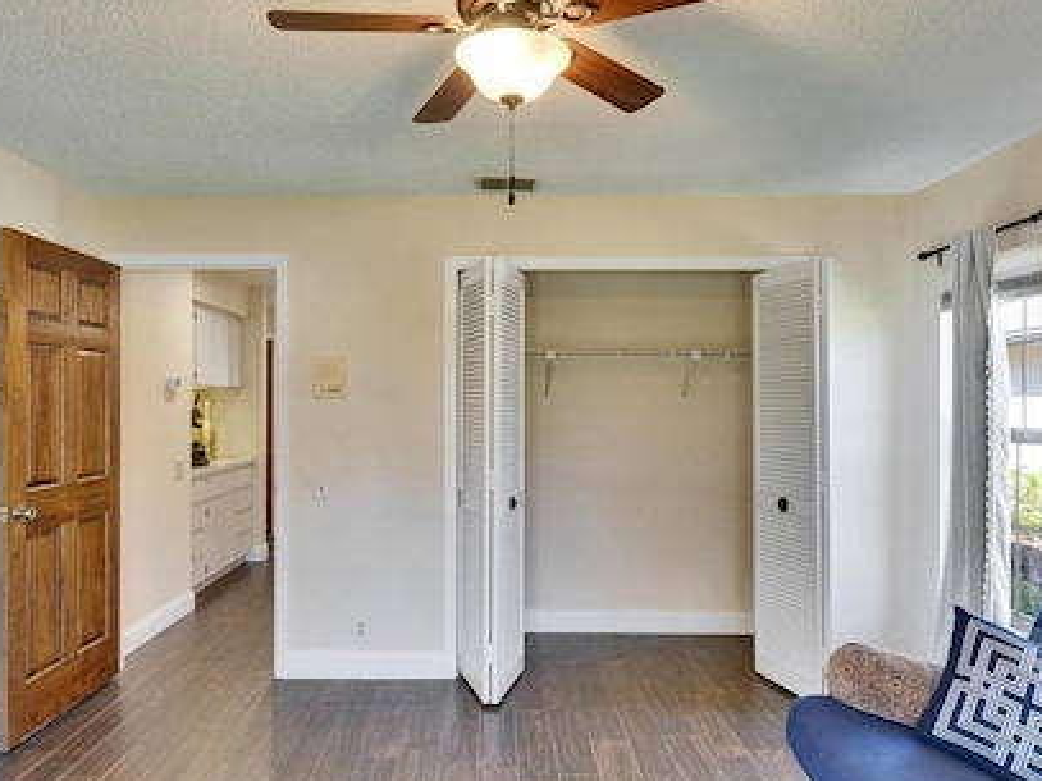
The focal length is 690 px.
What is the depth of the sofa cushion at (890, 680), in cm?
218.8
